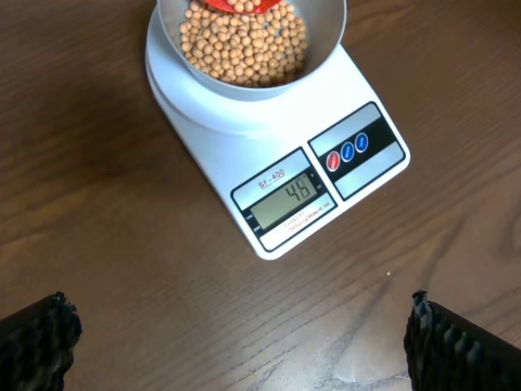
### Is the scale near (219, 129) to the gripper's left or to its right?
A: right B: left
B

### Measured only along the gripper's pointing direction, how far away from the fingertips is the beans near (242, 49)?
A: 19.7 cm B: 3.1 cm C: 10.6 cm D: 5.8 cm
A

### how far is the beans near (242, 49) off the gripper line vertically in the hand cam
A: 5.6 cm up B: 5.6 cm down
A

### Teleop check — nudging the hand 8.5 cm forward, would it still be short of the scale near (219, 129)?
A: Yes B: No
A

